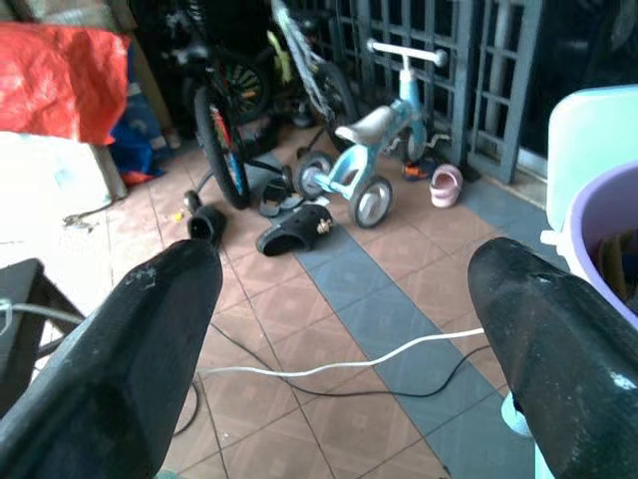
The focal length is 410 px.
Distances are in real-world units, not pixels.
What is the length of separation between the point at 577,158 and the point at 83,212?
1.809m

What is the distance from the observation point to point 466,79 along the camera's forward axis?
4.295ft

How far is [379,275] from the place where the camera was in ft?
3.931

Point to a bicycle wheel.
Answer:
(221, 150)

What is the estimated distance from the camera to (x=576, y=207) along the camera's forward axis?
1.320 feet

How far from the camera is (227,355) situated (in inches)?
42.61

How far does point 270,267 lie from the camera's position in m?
1.299

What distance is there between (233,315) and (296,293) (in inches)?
7.58

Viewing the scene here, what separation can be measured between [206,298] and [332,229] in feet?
4.266

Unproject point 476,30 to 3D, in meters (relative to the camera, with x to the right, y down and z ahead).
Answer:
(0.464, -0.630, 1.223)

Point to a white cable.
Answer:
(329, 366)

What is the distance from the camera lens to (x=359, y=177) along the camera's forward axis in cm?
135.7

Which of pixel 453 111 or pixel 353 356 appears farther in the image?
pixel 453 111

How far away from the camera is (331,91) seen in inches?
62.38

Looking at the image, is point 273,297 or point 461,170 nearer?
point 273,297

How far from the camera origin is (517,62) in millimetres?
1157

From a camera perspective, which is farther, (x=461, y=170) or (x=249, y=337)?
(x=461, y=170)

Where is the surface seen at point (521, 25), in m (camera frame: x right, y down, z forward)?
(0.545, -0.583, 1.104)

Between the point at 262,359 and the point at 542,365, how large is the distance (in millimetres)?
1046
